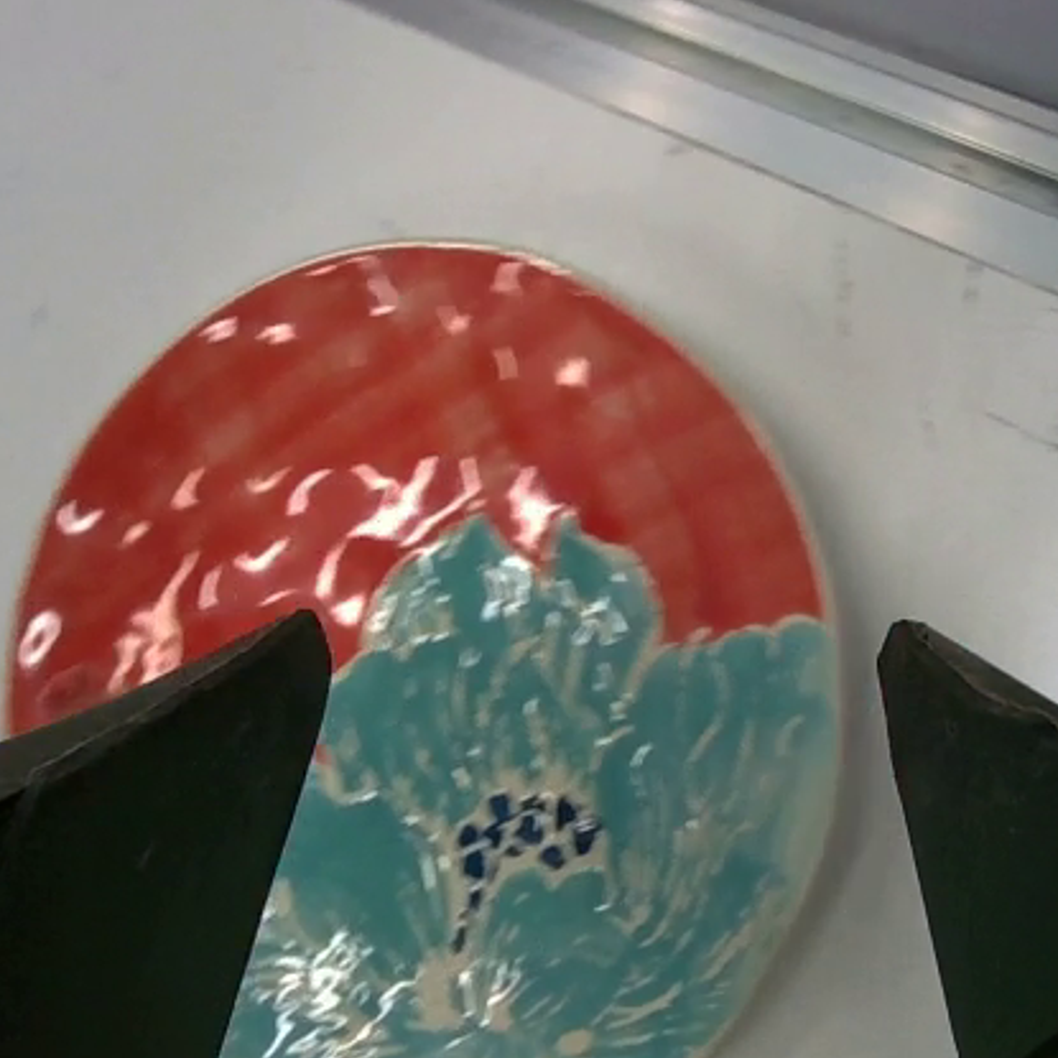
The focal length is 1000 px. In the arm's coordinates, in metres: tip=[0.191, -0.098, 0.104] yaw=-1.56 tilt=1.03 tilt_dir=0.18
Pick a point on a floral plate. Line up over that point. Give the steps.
Floral plate: at (549, 862)
Going straight down, the gripper lands at: (709, 650)
Gap right in the image ≈ -0.040 m
Gap up in the image ≈ -0.050 m
Image right, in the arm's axes = (cos(yaw), sin(yaw)) = (cos(-1.56), sin(-1.56)) = (0.011, -1.000)
Image up, in the arm's axes = (-sin(yaw), cos(yaw)) = (1.000, 0.011)
Move = gap right × image right + gap up × image up = -0.040 × (0.011, -1.000) + (-0.050) × (1.000, 0.011) = (-0.050, 0.039) m
New position = tip + move = (0.191, -0.098) + (-0.050, 0.039) = (0.141, -0.059) m
Distance to move = √((-0.050)² + 0.039²) = 0.063 m
Already lined up (within 0.02 m)? 0.063 ≥ 0.02, so no
